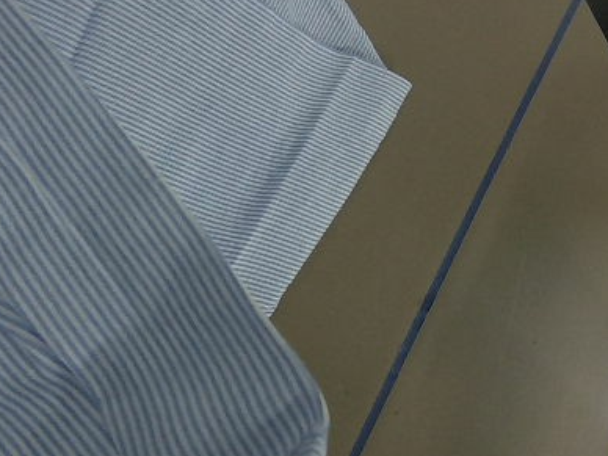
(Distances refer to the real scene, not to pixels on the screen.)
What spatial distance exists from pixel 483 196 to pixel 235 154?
230 mm

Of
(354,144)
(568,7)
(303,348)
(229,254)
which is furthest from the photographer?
(568,7)

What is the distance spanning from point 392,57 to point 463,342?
22.3 centimetres

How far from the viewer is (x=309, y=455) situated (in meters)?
0.191

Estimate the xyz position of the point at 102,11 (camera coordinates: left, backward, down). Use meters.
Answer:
(0.085, -0.300, -0.092)

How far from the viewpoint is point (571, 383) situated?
2.219 feet

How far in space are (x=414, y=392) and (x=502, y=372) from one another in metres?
0.110

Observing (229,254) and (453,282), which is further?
(453,282)

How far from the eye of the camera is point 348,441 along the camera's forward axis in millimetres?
475

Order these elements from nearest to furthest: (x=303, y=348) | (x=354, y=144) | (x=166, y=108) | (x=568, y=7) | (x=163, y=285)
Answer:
(x=163, y=285) < (x=166, y=108) < (x=354, y=144) < (x=303, y=348) < (x=568, y=7)

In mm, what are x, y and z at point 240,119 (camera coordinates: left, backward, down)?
(32, -362, -54)

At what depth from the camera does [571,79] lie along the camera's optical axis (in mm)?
579

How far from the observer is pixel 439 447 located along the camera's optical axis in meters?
0.550

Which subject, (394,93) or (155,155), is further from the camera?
(394,93)

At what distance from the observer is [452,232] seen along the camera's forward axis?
51.0 centimetres

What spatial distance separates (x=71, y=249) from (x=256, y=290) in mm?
165

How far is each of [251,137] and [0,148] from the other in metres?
0.164

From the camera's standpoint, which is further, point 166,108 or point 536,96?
point 536,96

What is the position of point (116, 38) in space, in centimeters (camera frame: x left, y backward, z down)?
(8.1, -30.7, -8.2)

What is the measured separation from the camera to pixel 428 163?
0.479m

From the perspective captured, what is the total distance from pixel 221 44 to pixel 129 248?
156mm

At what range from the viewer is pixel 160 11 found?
31.9 centimetres

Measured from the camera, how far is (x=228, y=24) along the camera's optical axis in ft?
1.128
